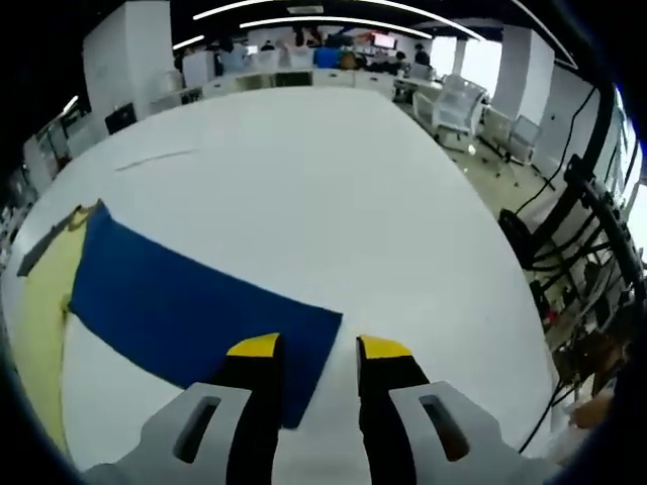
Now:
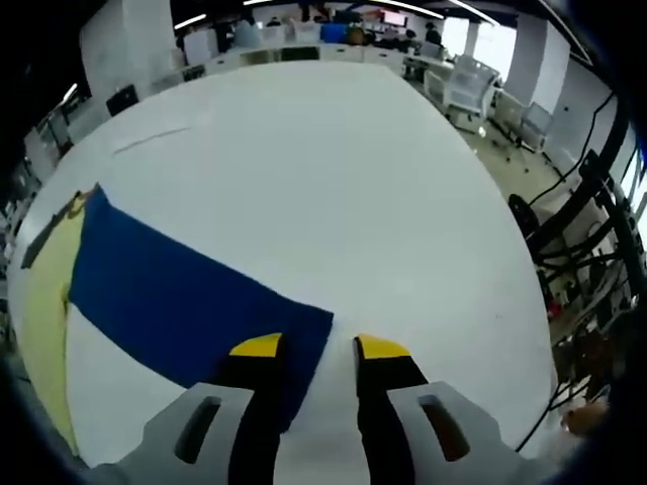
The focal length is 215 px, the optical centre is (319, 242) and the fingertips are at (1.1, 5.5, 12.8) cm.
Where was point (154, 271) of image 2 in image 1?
[156, 280]
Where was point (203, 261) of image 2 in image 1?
[205, 271]
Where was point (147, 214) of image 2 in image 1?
[149, 229]
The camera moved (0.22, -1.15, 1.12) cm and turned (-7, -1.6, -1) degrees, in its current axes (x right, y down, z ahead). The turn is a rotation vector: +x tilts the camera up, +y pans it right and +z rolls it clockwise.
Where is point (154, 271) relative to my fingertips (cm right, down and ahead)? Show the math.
In image 1: (156, 280)
Lens distortion: too large to triangulate
Estimated depth ~ 13.9 cm
Right of the camera ~ -13.8 cm
Down from the camera ~ 2.4 cm
Offset = (right, down, depth) - fingertips = (-13.8, 2.4, 13.9) - (1.1, 5.5, 12.8) = (-14.9, -3.1, 1.1) cm
Is that point where the fingertips would close? no
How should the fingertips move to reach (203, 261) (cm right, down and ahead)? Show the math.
In image 1: (205, 271)
Lens distortion: too large to triangulate
Estimated depth ~ 14.5 cm
Right of the camera ~ -8.8 cm
Down from the camera ~ 1.4 cm
Offset = (right, down, depth) - fingertips = (-8.8, 1.4, 14.5) - (1.1, 5.5, 12.8) = (-9.9, -4.1, 1.7) cm
Is that point where the fingertips would close? no
